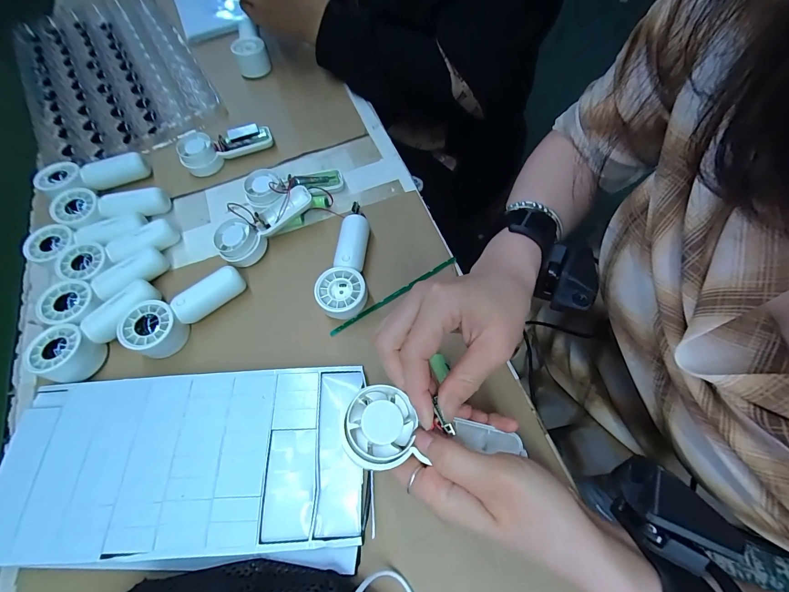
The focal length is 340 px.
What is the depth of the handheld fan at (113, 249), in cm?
36.4
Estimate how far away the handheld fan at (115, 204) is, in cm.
38.7
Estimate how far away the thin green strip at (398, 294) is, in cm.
34.1
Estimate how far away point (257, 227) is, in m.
0.355
